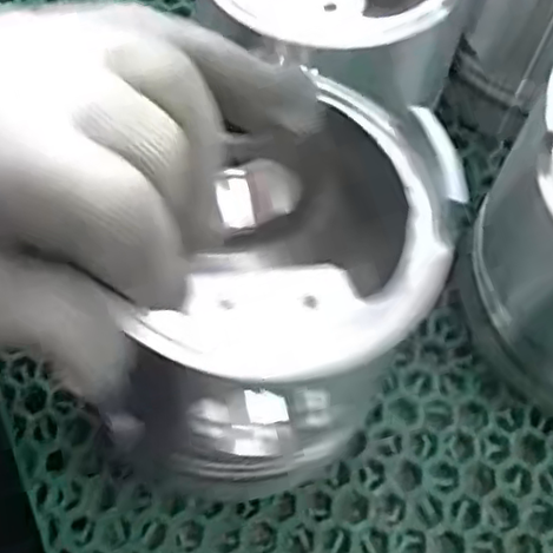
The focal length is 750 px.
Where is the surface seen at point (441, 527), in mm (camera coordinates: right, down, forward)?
(53, 79, 266)

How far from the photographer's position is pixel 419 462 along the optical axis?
274 mm

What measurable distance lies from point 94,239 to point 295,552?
0.480 ft

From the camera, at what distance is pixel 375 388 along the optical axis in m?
0.284

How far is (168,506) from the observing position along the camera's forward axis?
10.50 inches

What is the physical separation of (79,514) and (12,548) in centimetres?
17.3

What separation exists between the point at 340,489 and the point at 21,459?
111 mm

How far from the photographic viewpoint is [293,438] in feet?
0.724

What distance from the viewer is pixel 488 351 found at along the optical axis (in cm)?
28.9

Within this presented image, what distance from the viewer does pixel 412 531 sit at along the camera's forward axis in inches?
10.46

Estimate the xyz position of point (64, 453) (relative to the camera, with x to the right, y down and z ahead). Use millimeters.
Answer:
(-75, 60, 273)

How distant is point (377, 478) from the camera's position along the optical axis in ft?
0.894

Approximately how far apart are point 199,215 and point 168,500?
121 mm

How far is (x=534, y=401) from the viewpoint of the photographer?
281 mm

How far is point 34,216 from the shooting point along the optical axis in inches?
6.17

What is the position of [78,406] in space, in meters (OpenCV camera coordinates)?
(-0.072, 0.045, 0.277)
